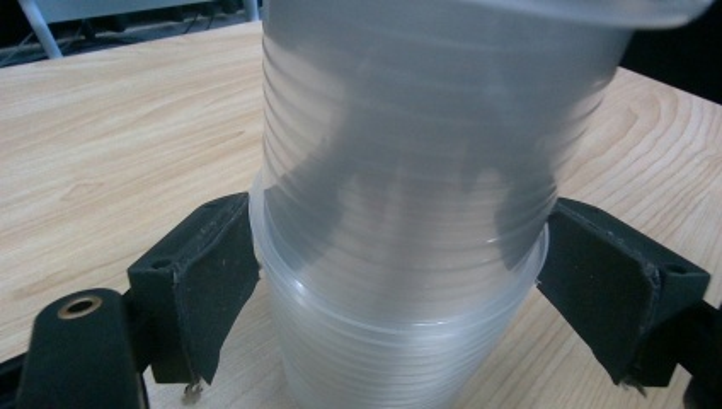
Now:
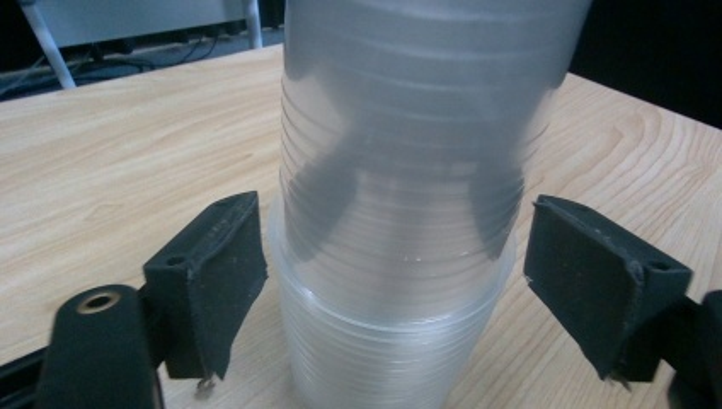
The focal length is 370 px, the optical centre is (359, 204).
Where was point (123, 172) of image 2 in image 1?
[104, 149]
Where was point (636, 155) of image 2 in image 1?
[652, 138]
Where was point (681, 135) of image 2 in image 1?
[700, 117]
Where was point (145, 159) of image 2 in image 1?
[129, 135]
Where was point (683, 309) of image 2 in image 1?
on the gripper
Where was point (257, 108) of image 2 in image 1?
[251, 83]
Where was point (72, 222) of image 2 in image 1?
[46, 202]
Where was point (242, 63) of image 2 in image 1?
[236, 37]
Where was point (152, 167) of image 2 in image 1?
[136, 144]
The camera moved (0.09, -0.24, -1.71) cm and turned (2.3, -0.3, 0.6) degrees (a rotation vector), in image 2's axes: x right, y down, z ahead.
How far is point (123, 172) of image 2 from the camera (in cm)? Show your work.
Match in image 1: (104, 149)
Lens distortion: small
Without the rotation = (104, 149) rotated by (-2.3, 0.3, -0.6) degrees = (108, 167)
Parallax in x = 108 - 123 = -15 px
Pixels from centre = 108 - 359 = -251 px
Depth = (focal length × move right - pixels from centre × move ahead) / parallax = (370 × 0.09 - (-251) × (-1.71)) / (-15) = (33.3 - 429.21) / (-15) = -395.91 / (-15) = 26.4 cm
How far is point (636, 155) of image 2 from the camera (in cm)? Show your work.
Match in image 1: (652, 138)
Lens distortion: small
Without the rotation = (652, 138) rotated by (-2.3, 0.3, -0.6) degrees = (653, 150)
Parallax in x = 653 - 636 = 17 px
Pixels from centre = 653 - 359 = 294 px
Depth = (focal length × move right - pixels from centre × move ahead) / parallax = (370 × 0.09 - 294 × (-1.71)) / 17 = (33.3 - (-502.74)) / 17 = 536.04 / 17 = 31.5 cm
